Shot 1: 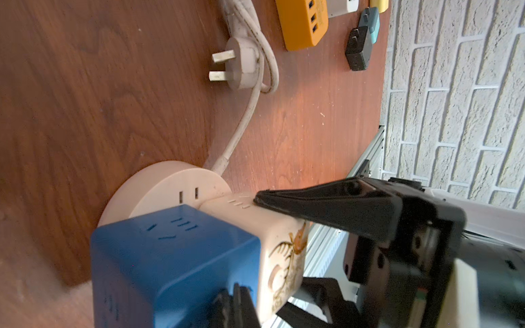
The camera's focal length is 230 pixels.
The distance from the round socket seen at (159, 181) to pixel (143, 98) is 51 mm.
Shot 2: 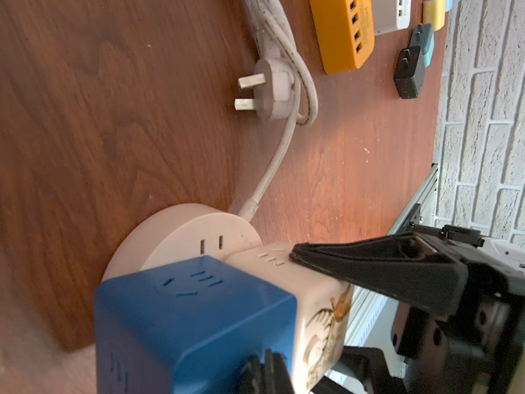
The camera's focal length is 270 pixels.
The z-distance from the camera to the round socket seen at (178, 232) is 136 mm.
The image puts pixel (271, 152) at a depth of 214 mm.
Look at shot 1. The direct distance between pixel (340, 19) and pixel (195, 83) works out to 295 mm.
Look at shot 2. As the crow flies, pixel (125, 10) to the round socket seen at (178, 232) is 99 mm.
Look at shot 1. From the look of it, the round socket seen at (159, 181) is 128 mm from the camera.
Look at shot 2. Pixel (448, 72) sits 679 mm from the camera.
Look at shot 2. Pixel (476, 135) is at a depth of 693 mm.
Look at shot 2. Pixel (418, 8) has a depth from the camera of 400 mm.
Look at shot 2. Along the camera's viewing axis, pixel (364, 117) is 337 mm out.
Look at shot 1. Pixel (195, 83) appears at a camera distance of 165 mm.
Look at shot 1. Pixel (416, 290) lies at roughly 131 mm from the camera.
